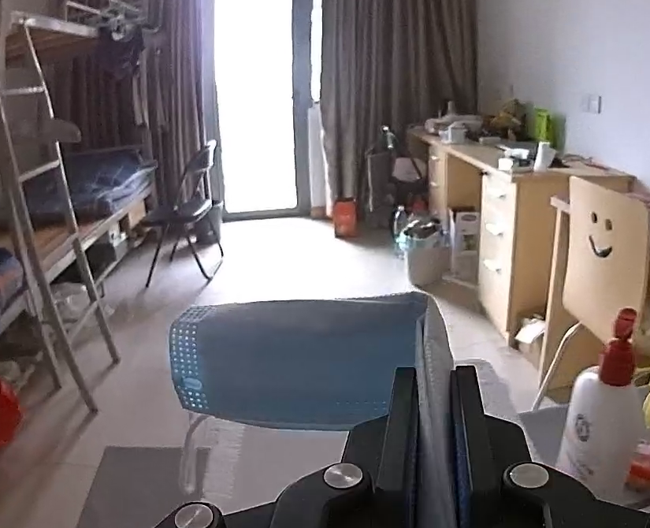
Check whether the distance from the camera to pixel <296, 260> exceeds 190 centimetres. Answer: yep
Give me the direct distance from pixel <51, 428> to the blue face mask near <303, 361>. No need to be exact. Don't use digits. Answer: one hundred eighty-four centimetres
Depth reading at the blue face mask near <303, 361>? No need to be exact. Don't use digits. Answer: thirteen centimetres
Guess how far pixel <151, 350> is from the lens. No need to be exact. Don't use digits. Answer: two hundred eight centimetres
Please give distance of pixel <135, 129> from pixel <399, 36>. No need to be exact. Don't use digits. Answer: two hundred six centimetres
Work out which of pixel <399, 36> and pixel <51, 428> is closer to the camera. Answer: pixel <51, 428>
